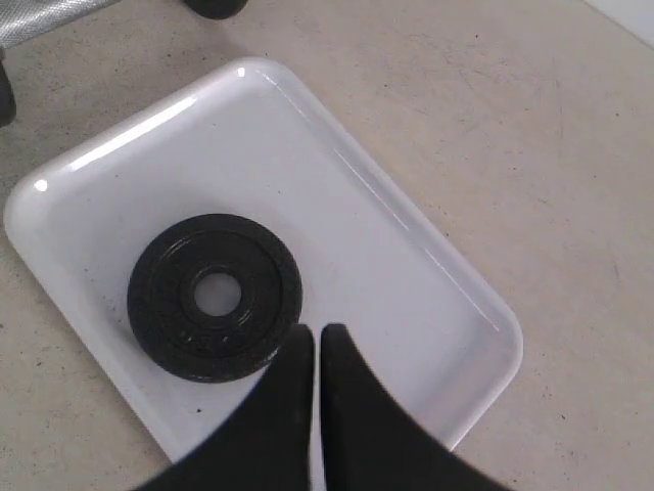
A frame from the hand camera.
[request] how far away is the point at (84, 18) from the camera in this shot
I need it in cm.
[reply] Approximately 34.1 cm
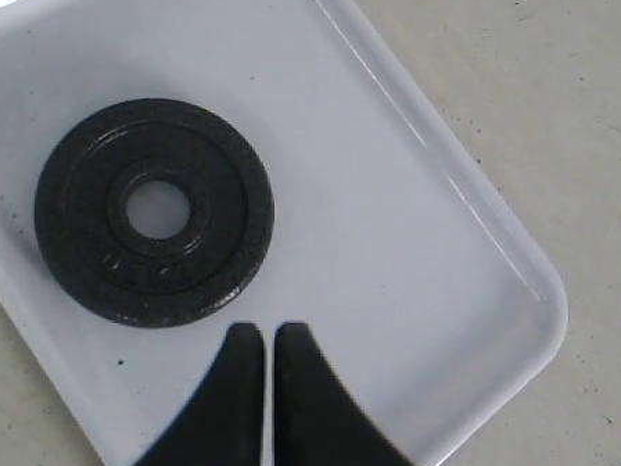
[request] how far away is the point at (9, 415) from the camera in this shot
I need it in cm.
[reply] Approximately 24.8 cm
